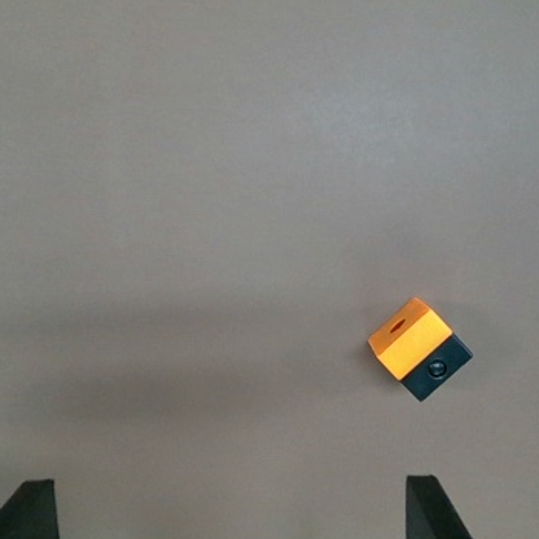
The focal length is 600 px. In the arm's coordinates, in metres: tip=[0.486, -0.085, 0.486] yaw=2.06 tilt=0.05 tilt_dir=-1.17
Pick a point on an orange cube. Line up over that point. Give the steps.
Orange cube: pixel (421, 350)
Going straight down, the gripper lands at: (280, 274)
Error right in the image ≈ 0.140 m
Error up in the image ≈ -0.068 m
Image right, in the arm's axes = (cos(yaw), sin(yaw)) = (cos(2.06), sin(2.06)) = (-0.470, 0.883)
Image up, in the arm's axes = (-sin(yaw), cos(yaw)) = (-0.883, -0.470)
Move = error right * image right + error up * image up = 0.140 * (-0.470, 0.883) + (-0.068) * (-0.883, -0.470) = (-0.006, 0.156) m
Goal = tip + move = (0.486, -0.085) + (-0.006, 0.156) = (0.480, 0.071) m
Length of the move = sqrt((-0.006)^2 + 0.156^2) = 0.156 m
Lined up to begin with (within 0.02 m)? 0.156 >= 0.02, so no
